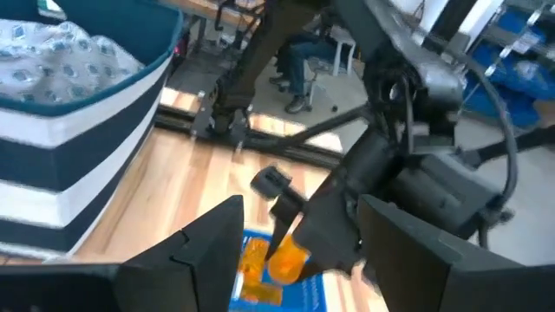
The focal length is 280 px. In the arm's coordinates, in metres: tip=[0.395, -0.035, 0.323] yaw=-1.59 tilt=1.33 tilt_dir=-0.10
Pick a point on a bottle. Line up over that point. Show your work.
Bottle: at (286, 263)
Spot straight below the gripper: below the picture
Error right in the picture ~ 0.064 m
Error up in the picture ~ 0.129 m
Picture right, in the arm's axes = (cos(yaw), sin(yaw)) = (cos(-1.59), sin(-1.59)) = (-0.019, -1.000)
Picture up, in the arm's axes = (-sin(yaw), cos(yaw)) = (1.000, -0.019)
Move = error right * picture right + error up * picture up = 0.064 * (-0.019, -1.000) + 0.129 * (1.000, -0.019) = (0.128, -0.066) m
Goal = tip + move = (0.395, -0.035) + (0.128, -0.066) = (0.523, -0.101) m
Length of the move = sqrt(0.128**2 + (-0.066)**2) = 0.144 m
Lined up to begin with (within 0.02 m)? 0.144 >= 0.02, so no
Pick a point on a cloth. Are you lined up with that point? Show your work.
Cloth: at (62, 64)
Spot straight below the gripper: below the picture
Error right in the picture ~ -0.269 m
Error up in the picture ~ 0.283 m
Picture right, in the arm's axes = (cos(yaw), sin(yaw)) = (cos(-1.59), sin(-1.59)) = (-0.019, -1.000)
Picture up, in the arm's axes = (-sin(yaw), cos(yaw)) = (1.000, -0.019)
Move = error right * picture right + error up * picture up = -0.269 * (-0.019, -1.000) + 0.283 * (1.000, -0.019) = (0.288, 0.264) m
Goal = tip + move = (0.395, -0.035) + (0.288, 0.264) = (0.683, 0.229) m
Length of the move = sqrt(0.288**2 + 0.264**2) = 0.391 m
Lined up (within 0.02 m)? 0.391 >= 0.02, so no
